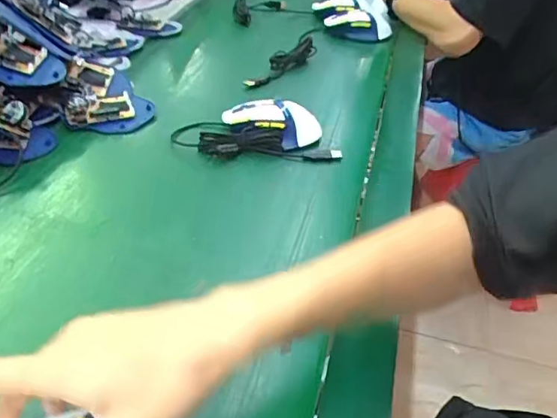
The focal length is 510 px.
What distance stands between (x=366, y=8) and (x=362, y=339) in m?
0.72

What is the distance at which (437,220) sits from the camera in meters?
0.37

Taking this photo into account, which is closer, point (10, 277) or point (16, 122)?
point (10, 277)

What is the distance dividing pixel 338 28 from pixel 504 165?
0.64 metres

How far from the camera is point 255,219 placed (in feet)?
1.69

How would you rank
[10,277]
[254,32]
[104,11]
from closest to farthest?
1. [10,277]
2. [104,11]
3. [254,32]

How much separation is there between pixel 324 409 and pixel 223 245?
179 mm

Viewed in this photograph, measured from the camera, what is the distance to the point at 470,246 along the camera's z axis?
0.36 metres

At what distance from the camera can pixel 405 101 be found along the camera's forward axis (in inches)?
28.70

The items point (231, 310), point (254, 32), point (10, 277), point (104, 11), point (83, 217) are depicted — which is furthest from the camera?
point (254, 32)

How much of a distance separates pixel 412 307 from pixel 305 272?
3.63 inches

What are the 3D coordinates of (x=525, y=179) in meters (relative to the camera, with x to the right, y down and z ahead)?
(0.167, -0.020, 0.343)

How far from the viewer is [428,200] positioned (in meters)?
1.31

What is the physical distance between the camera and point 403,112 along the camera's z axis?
0.70m

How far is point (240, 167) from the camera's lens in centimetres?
57.2

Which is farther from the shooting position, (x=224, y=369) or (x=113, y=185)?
(x=113, y=185)

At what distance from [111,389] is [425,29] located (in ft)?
2.85

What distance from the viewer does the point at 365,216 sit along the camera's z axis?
552 millimetres

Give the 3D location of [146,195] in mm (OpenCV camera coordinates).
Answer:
(-135, -14, 514)

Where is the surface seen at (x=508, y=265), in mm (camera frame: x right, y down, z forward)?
(157, 39, 345)

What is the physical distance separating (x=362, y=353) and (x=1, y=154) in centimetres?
43.0

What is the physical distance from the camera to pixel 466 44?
93.1 centimetres
